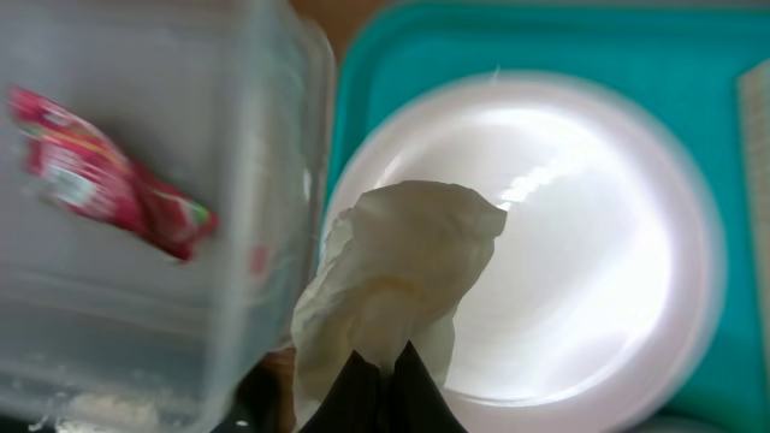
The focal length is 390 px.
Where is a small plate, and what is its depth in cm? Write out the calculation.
Pixel: (592, 304)
Edges: (436, 92), (655, 407)
Size in the image = sqrt((655 - 436)**2 + (407 - 92)**2) = 384 px
Physical size ~ 18.9 cm
Distance from the camera = focal length * physical size / size in the image = 390 * 18.9 / 384 = 19.2 cm
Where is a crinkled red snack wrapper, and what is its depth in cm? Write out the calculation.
Pixel: (100, 184)
Edges: (73, 212), (119, 149)
Size in the image = sqrt((119 - 73)**2 + (212 - 149)**2) = 78 px
Physical size ~ 4.6 cm
Distance from the camera = focal length * physical size / size in the image = 390 * 4.6 / 78 = 23.0 cm
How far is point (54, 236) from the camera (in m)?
0.262
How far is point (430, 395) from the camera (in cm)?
6.5
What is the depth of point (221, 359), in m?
0.136
